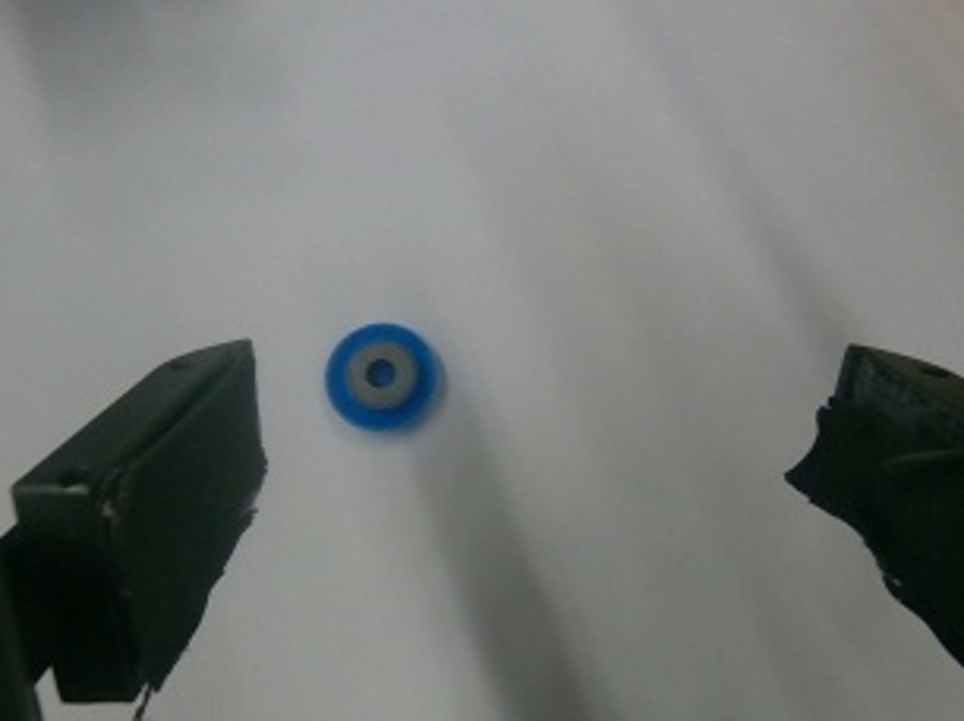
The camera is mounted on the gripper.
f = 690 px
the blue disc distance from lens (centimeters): 18
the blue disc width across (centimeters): 3
